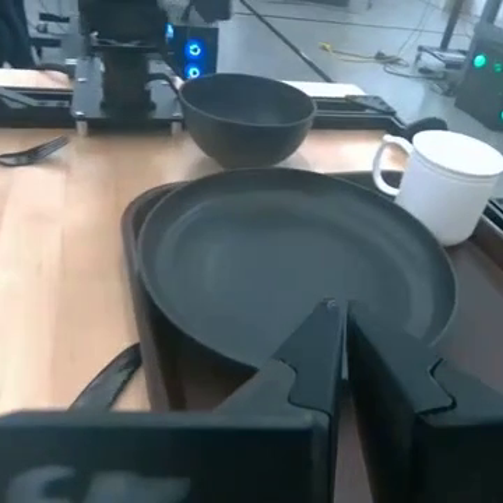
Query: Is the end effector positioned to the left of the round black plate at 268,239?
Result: no
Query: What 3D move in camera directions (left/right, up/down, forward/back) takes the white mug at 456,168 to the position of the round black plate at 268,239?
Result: left 17 cm, down 6 cm, forward 2 cm
